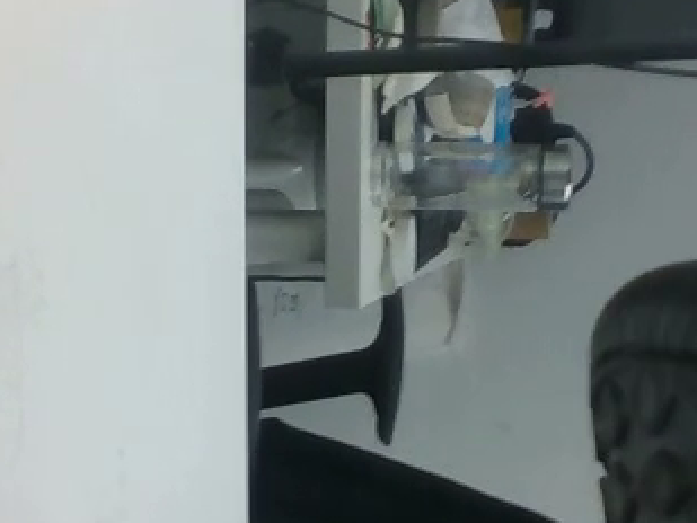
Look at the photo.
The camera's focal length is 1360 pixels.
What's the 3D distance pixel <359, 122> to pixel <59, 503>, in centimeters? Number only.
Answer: 84.4
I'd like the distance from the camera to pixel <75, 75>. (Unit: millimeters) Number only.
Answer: 523
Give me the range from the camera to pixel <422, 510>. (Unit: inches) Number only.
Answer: 60.6
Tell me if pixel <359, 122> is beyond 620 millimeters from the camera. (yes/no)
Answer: Yes
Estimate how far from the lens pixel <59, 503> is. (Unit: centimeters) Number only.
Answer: 51.1
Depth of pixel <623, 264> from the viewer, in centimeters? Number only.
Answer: 297.3
